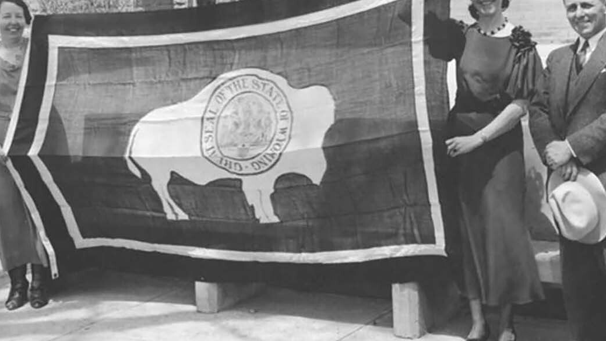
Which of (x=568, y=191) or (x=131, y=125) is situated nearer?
(x=568, y=191)

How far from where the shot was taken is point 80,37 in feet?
25.4

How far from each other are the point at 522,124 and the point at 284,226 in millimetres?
1622

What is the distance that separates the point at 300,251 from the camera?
22.7ft

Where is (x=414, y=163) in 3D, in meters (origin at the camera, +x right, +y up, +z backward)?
(0.65, 0.04, -6.33)

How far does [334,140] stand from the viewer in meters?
6.64

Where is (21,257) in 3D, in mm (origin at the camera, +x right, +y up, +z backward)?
(-1966, -611, -7671)

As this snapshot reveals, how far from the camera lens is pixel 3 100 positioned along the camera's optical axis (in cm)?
773

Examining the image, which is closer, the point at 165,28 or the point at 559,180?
the point at 559,180

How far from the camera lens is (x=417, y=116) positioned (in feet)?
20.6

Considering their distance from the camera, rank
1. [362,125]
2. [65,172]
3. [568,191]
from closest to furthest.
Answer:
[568,191]
[362,125]
[65,172]

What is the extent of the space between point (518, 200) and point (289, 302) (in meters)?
2.09

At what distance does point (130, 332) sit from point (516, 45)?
3.04m

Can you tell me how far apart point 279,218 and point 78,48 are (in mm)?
2015

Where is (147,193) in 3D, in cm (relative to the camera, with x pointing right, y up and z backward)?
(-106, -16, -746)

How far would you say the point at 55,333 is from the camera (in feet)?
23.1

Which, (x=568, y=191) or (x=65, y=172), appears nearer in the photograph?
(x=568, y=191)

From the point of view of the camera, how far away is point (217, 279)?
7253 millimetres

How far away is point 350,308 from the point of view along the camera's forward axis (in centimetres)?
729

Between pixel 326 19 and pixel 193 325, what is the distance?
2.15 metres

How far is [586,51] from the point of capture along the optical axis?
5547 mm

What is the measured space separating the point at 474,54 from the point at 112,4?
2571 centimetres

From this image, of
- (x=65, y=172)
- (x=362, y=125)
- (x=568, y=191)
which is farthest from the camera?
(x=65, y=172)
